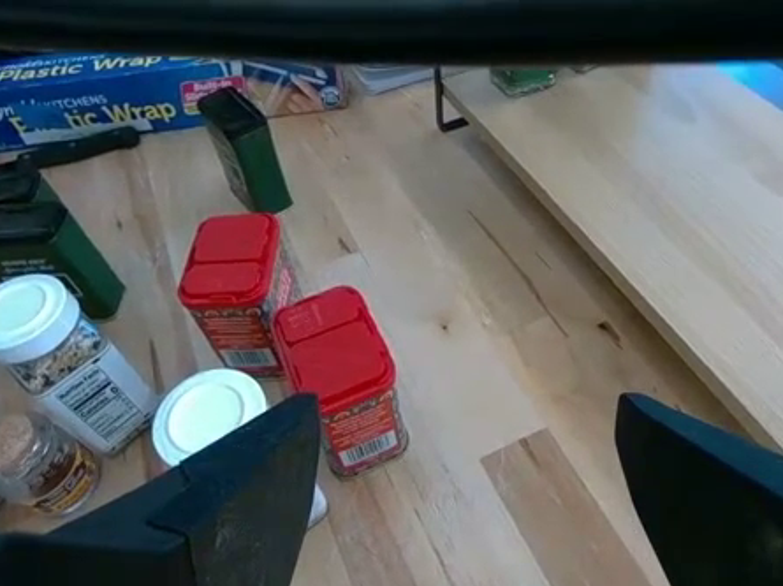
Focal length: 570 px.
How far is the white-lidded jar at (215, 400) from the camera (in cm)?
20.6
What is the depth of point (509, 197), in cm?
43.9
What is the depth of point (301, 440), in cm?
9.3
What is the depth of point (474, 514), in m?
0.296
